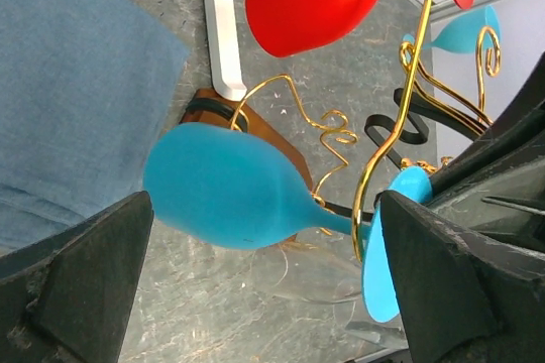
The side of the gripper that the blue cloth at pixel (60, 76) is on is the left.
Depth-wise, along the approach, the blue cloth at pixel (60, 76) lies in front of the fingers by 177 mm.
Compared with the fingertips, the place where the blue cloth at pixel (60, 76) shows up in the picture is higher.
